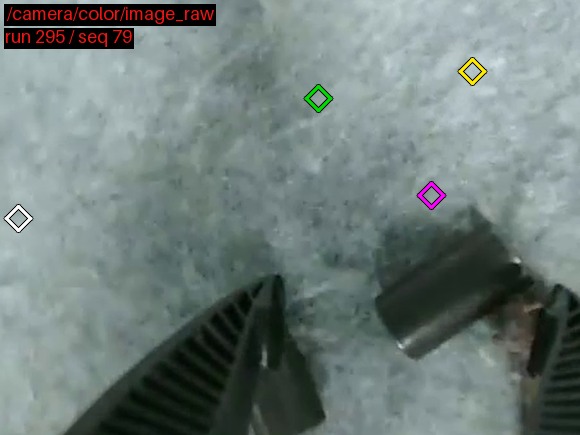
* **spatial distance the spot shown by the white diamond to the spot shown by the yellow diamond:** 14 cm
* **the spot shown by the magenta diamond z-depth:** 14 cm
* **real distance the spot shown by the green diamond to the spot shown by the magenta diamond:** 4 cm
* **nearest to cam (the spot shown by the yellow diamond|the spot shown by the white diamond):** the spot shown by the yellow diamond
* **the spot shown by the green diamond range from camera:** 16 cm
